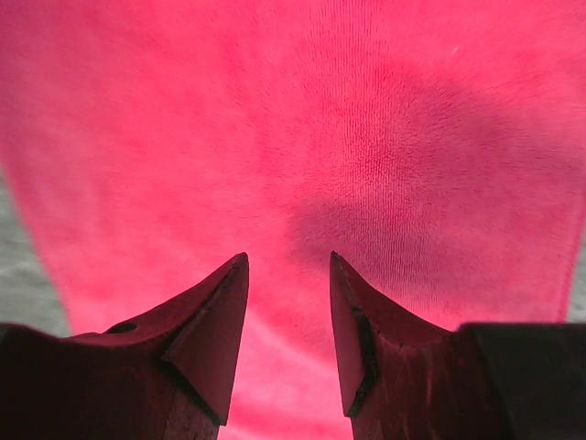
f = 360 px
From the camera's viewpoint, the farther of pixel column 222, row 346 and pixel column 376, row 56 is pixel column 376, row 56.
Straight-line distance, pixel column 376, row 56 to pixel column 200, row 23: 7 cm.
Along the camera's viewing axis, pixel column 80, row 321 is 23 cm out.
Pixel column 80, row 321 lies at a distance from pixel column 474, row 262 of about 24 cm.
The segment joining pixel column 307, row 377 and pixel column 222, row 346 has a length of 14 cm.
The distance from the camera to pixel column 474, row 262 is 18 cm.
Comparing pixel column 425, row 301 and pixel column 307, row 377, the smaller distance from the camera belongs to pixel column 425, row 301.
